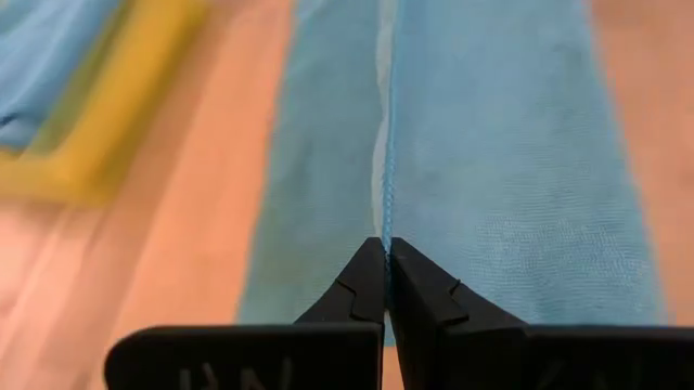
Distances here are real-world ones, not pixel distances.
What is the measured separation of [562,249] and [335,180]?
132 millimetres

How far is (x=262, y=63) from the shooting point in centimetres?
29.6

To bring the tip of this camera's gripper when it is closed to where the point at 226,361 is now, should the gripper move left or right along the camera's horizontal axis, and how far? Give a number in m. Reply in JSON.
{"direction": "left", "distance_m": 0.022}

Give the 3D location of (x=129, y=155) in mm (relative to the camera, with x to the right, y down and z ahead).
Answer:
(-182, -35, 287)

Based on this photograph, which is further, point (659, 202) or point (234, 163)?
point (234, 163)

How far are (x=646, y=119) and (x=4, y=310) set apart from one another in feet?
1.424

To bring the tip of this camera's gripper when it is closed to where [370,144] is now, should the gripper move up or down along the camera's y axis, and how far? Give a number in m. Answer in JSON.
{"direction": "up", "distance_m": 0.055}

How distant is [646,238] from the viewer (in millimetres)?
168

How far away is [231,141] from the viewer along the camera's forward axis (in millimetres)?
265

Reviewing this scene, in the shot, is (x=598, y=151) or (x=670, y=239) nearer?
(x=670, y=239)

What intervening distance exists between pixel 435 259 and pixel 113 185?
25.3cm

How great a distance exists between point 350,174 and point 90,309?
0.637 ft

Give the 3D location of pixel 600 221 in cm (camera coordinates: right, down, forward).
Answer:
(12.6, 1.2, 17.4)

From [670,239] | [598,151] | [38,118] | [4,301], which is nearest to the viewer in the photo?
[670,239]

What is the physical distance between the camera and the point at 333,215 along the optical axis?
8.53 inches

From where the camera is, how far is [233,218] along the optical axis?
9.22 inches

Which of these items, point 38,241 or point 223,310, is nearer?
point 223,310

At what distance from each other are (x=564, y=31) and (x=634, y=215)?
0.132 meters

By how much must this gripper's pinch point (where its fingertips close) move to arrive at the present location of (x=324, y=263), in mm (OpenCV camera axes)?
(-25, 19, 95)

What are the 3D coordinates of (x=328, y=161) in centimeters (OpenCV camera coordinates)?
(-1.5, -2.4, 23.5)

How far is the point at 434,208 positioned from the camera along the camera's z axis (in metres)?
0.198

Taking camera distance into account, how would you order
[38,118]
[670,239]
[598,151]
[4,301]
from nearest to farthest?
[670,239] < [598,151] < [38,118] < [4,301]

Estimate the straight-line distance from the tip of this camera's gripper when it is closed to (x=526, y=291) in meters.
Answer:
0.095

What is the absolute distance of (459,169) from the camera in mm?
206

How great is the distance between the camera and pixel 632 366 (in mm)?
36

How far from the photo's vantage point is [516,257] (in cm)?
17.4

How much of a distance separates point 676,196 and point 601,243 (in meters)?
0.048
